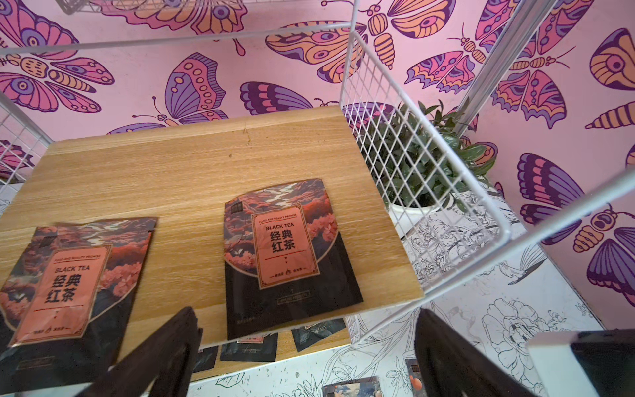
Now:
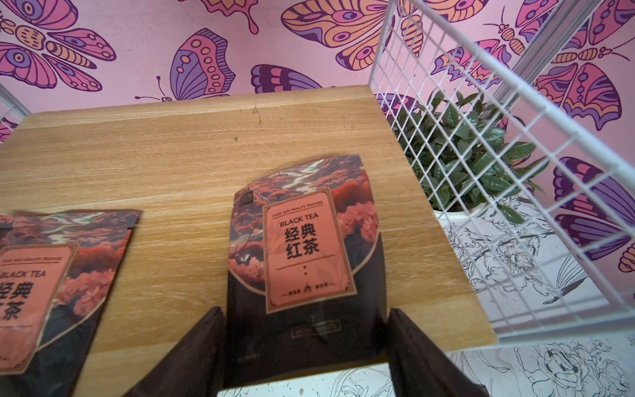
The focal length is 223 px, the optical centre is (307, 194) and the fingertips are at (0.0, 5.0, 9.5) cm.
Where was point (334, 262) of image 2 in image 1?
[305, 254]
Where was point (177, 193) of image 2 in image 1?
[184, 202]
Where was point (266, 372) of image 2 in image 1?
[258, 327]
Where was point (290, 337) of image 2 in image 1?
[276, 304]
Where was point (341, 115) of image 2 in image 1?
[316, 132]
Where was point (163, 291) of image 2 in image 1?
[180, 276]
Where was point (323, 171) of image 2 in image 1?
[297, 191]
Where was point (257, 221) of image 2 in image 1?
[247, 225]
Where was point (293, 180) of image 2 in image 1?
[274, 196]
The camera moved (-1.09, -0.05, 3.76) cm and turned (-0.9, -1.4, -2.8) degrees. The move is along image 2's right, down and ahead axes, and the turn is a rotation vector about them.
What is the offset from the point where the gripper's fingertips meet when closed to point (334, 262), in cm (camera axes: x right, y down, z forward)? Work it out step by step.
Match in image 1: (305, 254)
Lens distortion: small
With the camera's turn undone = (305, 254) rotated by (0.9, 1.4, 2.8) degrees = (308, 250)
Parallax in x = 308 - 334 = -26 px
Pixels from centre = 308 - 307 = 1 px
Depth = (focal length × move right - pixels from centre × move ahead) / parallax = (223 × (-1.09) - 1 × 3.76) / (-26) = (-243.07 - 3.76) / (-26) = -246.83 / (-26) = 9.5 cm
Right of the camera ≈ 1.2 cm
Down from the camera ≈ 2.7 cm
Offset = (right, down, depth) - fingertips = (1.2, 2.7, 9.5) - (0.0, 5.0, 9.5) = (1.2, -2.3, 0.0) cm
Between the fingers? no
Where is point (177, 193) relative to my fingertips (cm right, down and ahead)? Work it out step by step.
Match in image 1: (184, 202)
Lens distortion: small
With the camera's turn undone = (184, 202) rotated by (0.9, 1.4, 2.8) degrees = (191, 193)
Parallax in x = 191 - 177 = 14 px
Pixels from centre = 191 - 307 = -116 px
Depth = (focal length × move right - pixels from centre × move ahead) / parallax = (223 × (-1.09) - (-116) × 3.76) / 14 = (-243.07 - (-436.16)) / 14 = 193.09 / 14 = 13.8 cm
Right of the camera = (x - centre x) × depth / focal length = (177 - 307) × 13.8 / 223 = -8.0 cm
Down from the camera = (y - centre y) × depth / focal length = (193 - 194) × 13.8 / 223 = -0.1 cm
Offset = (right, down, depth) - fingertips = (-8.0, -0.1, 13.8) - (0.0, 5.0, 9.5) = (-8.0, -5.1, 4.3) cm
Between the fingers? no
